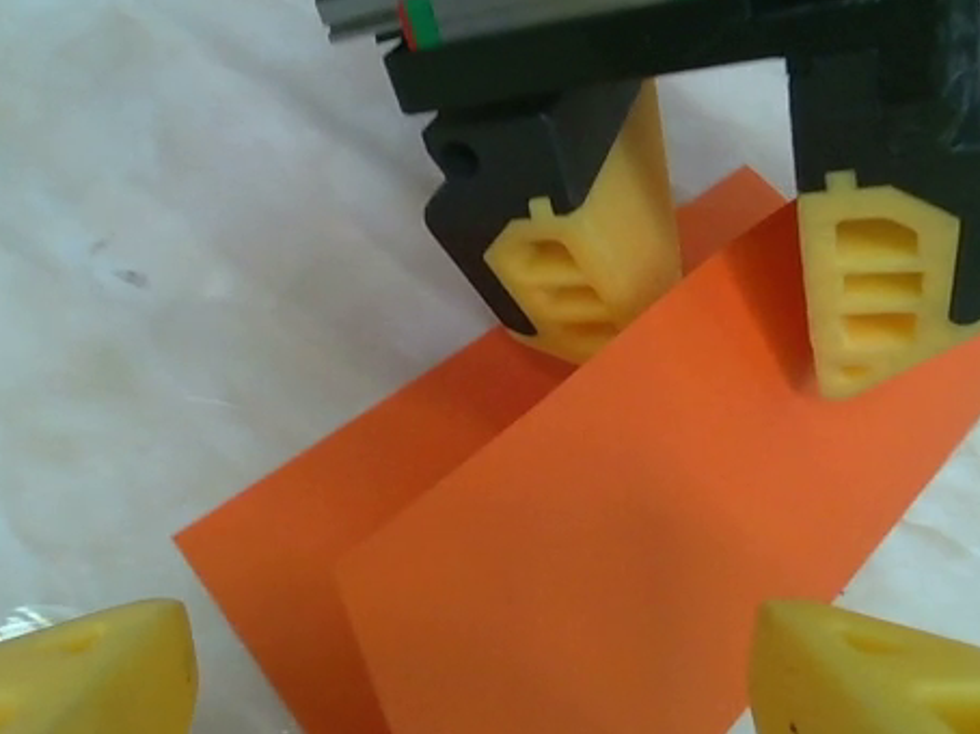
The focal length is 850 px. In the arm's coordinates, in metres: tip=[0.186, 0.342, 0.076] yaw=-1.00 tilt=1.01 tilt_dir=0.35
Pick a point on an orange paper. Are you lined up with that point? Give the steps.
Orange paper: pixel (264, 553)
Where the gripper would land if lowered straight down: (346, 703)
Offset right in the picture: about -0.017 m
Offset up in the picture: about 0.025 m
Picture right, in the arm's axes = (cos(yaw), sin(yaw)) = (cos(-1.00), sin(-1.00)) = (0.540, -0.841)
Picture up, in the arm's axes = (-sin(yaw), cos(yaw)) = (0.841, 0.540)
Move = offset right * picture right + offset up * picture up = -0.017 * (0.540, -0.841) + 0.025 * (0.841, 0.540) = (0.012, 0.028) m
Target = tip + move = (0.186, 0.342) + (0.012, 0.028) = (0.198, 0.370) m
Length of the move = sqrt(0.012^2 + 0.028^2) = 0.030 m
Lined up (within 0.02 m)? 0.030 >= 0.02, so no
